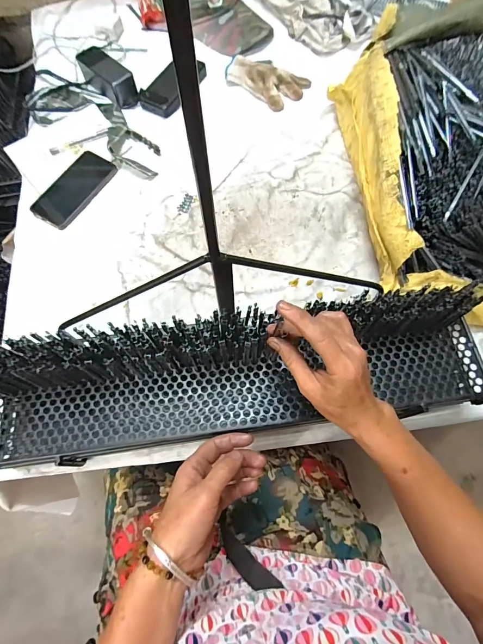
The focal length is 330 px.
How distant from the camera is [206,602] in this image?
38.9 centimetres

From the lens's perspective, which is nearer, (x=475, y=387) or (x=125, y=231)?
(x=475, y=387)

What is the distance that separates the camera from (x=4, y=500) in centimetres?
48.8

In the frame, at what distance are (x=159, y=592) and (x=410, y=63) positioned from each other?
2.449 feet

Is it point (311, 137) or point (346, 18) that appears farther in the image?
point (346, 18)

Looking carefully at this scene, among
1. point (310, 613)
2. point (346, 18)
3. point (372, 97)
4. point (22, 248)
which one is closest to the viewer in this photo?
point (310, 613)

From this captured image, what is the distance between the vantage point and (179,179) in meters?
0.629

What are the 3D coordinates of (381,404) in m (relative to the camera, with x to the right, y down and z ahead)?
(0.138, 0.081, 0.327)

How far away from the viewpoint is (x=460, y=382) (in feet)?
1.306

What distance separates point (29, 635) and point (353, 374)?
118.8 centimetres

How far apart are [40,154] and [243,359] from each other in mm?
588

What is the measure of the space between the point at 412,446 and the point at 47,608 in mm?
1118

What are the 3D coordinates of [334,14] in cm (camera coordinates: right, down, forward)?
(20.7, -68.6, 74.0)

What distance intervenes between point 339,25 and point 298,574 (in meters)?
1.029

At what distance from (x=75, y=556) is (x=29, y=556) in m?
0.114

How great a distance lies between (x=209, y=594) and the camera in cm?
40.2

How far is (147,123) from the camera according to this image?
68.7cm

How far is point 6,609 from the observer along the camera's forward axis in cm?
86.1

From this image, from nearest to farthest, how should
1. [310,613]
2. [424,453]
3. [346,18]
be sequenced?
[310,613] < [424,453] < [346,18]

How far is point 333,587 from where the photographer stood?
1.242 feet

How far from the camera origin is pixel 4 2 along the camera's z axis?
865 mm

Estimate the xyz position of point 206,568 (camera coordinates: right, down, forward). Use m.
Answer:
(-0.046, 0.321, 0.432)

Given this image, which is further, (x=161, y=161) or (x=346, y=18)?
(x=346, y=18)
